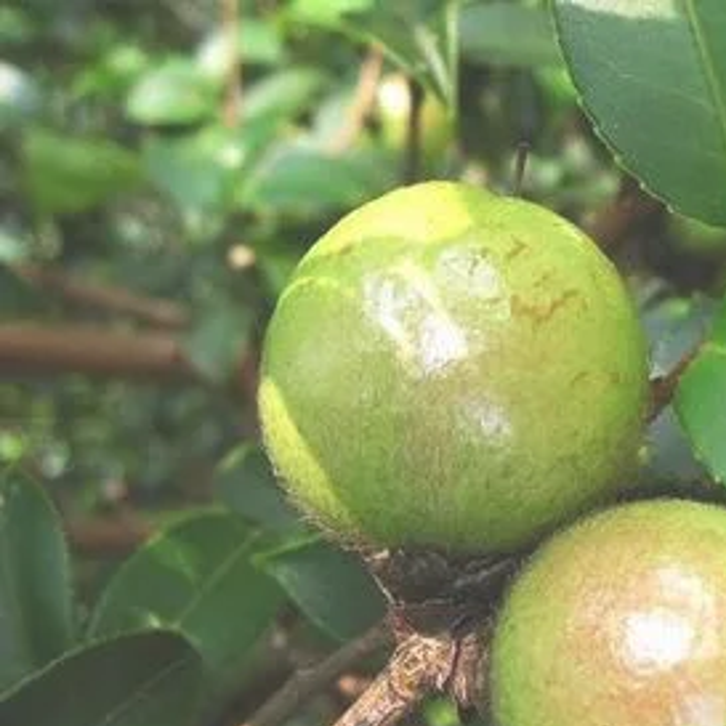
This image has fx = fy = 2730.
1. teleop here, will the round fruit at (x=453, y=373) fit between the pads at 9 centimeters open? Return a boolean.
True
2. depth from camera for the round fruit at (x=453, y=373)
Around 25.8 centimeters
